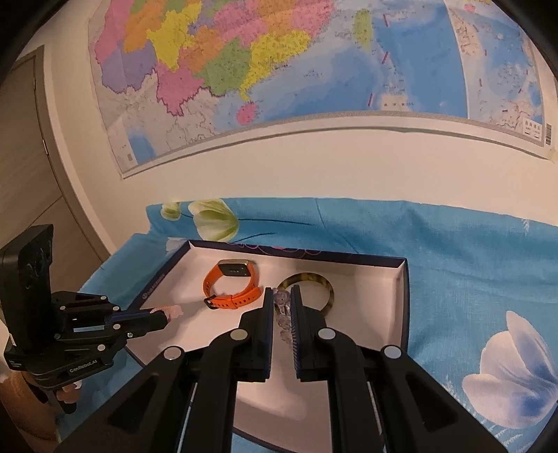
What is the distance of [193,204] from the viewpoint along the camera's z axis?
39.6 cm

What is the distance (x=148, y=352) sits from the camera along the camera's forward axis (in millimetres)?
190

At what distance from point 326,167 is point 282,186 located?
0.248 feet

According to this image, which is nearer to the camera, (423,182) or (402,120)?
(402,120)

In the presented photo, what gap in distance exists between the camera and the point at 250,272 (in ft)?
0.785

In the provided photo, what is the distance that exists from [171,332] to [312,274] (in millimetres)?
178

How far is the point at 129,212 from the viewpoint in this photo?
61.7 centimetres

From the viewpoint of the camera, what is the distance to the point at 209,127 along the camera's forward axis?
285 millimetres

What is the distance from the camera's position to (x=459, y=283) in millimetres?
163

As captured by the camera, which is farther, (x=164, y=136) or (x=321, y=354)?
(x=164, y=136)

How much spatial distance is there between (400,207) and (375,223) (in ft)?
0.125

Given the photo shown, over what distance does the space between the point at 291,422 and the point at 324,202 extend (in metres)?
0.251

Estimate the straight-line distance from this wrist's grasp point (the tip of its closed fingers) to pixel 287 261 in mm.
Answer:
117

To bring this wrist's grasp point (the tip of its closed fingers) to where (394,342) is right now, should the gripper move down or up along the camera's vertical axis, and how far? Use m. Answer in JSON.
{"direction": "down", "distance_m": 0.050}

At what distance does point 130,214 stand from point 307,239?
0.656 metres

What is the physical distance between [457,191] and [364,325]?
0.197 meters

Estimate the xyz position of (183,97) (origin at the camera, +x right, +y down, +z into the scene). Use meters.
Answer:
(-0.156, -0.232, 0.262)

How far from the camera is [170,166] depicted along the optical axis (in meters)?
0.377

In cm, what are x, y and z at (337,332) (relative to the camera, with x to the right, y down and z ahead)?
(2.3, 3.7, 7.9)

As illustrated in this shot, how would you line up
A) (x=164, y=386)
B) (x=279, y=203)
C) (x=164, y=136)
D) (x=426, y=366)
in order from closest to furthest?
(x=164, y=386) → (x=426, y=366) → (x=279, y=203) → (x=164, y=136)

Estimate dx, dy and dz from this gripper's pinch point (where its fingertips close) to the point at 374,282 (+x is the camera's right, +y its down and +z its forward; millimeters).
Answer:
(97, 7, 75)

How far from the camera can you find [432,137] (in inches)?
6.74

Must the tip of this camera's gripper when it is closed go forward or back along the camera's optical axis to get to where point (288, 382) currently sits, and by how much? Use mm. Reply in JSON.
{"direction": "forward", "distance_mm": 19}

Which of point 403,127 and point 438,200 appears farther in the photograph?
point 438,200

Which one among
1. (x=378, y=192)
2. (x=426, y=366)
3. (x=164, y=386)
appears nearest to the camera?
(x=164, y=386)

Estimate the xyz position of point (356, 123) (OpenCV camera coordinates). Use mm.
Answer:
(85, -133, 204)

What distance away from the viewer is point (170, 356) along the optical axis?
6.2cm
